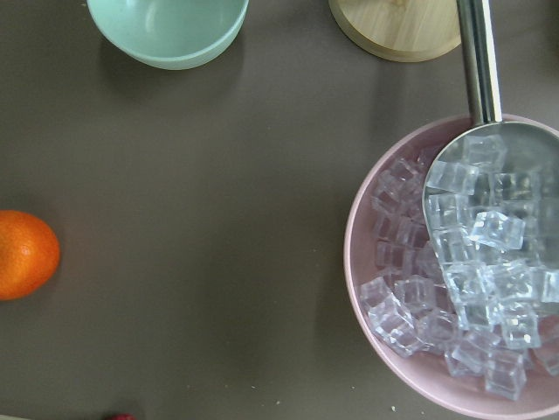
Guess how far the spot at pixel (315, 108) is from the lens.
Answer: Estimated at 379 millimeters.
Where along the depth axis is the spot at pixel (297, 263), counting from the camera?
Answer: Approximately 361 millimeters.
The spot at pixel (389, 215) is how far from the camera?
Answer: 328 millimeters.
